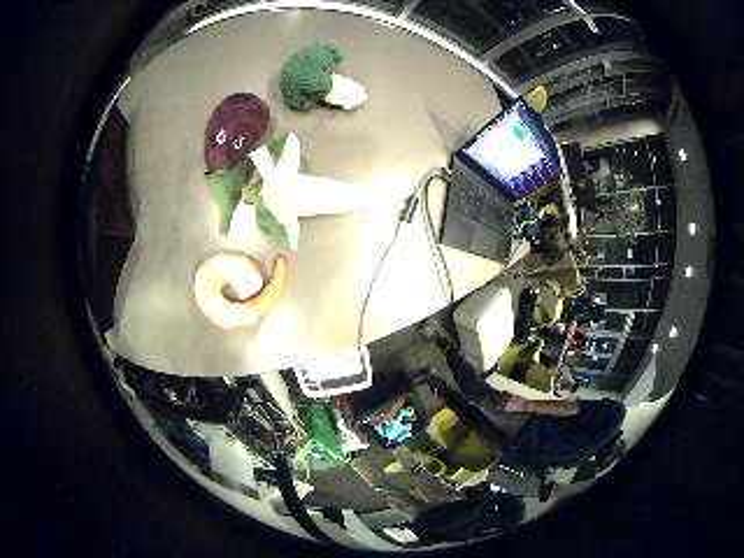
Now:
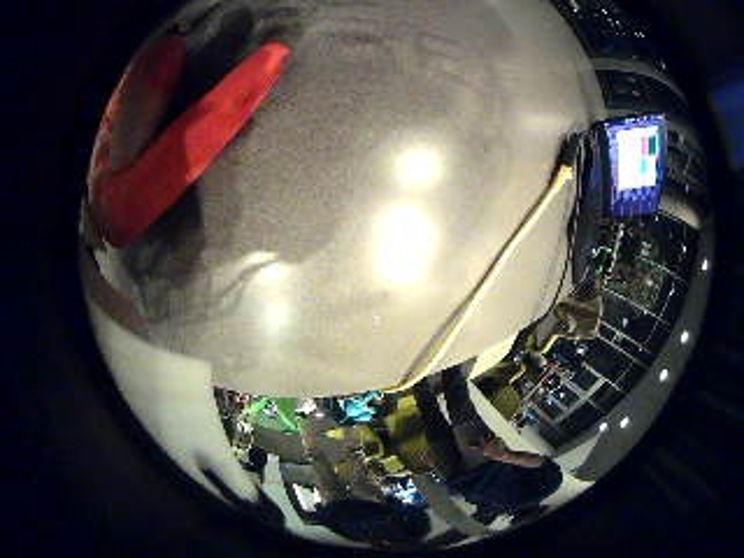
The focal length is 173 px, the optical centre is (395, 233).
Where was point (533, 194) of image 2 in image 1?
[385, 245]
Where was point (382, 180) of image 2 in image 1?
[318, 271]
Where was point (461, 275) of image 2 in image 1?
[358, 288]
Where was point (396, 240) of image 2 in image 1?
[328, 284]
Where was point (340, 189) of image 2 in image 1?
[309, 277]
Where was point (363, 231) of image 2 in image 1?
[318, 285]
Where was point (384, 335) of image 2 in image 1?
[338, 316]
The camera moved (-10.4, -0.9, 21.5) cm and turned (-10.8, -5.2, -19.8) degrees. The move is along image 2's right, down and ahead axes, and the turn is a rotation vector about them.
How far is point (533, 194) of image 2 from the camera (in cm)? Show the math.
Same point in image 1: (385, 245)
Lens distortion: too large to triangulate
Estimated depth ≈ 12.3 cm
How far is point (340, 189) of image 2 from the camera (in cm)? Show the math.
Same point in image 1: (309, 277)
Lens distortion: small
Corrected for the turn = (309, 277) rotated by (10.8, 5.2, 19.8) degrees = (325, 216)
Parallax in y = 216 − 189 = 27 px
Pixels from centre = 216 − 233 = -17 px
Depth = (focal length × move down − pixels from centre × move ahead) ÷ parallax = (173 × (-0.9) − (-17) × 21.5) ÷ 27 = (-155.7 − (-365.5)) ÷ 27 = 209.8 ÷ 27 = 7.8 cm
